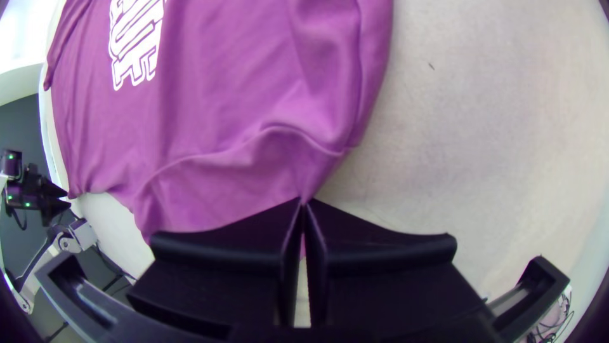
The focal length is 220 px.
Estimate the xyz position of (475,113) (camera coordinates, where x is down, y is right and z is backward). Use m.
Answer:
(-0.016, 0.085, -0.083)

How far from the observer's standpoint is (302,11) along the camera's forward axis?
0.084 meters

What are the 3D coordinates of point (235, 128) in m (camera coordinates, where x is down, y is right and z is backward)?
(-0.009, -0.036, -0.108)

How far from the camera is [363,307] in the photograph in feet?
0.098

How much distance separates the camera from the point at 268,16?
9.0 centimetres

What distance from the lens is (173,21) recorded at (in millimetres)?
99

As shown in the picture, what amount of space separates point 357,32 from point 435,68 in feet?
0.132

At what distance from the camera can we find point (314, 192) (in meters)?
0.104

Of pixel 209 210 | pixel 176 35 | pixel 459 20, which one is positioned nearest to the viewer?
pixel 459 20

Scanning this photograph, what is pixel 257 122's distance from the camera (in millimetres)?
104

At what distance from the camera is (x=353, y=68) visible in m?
0.085

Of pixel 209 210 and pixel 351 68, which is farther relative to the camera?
pixel 209 210

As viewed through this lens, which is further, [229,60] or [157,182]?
[157,182]

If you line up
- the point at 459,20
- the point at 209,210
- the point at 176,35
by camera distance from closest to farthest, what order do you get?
the point at 459,20 → the point at 176,35 → the point at 209,210

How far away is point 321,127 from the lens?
0.305 feet

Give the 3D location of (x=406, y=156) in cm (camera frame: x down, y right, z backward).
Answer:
(0.5, 5.0, -9.9)

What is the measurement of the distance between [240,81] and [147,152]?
96mm

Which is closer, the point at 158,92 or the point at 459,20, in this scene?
the point at 459,20

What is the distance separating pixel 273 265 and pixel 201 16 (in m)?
0.124

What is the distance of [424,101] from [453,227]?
7.8cm

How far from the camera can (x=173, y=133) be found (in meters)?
0.120

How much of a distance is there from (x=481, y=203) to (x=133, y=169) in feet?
0.833

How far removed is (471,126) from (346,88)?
6.7 centimetres
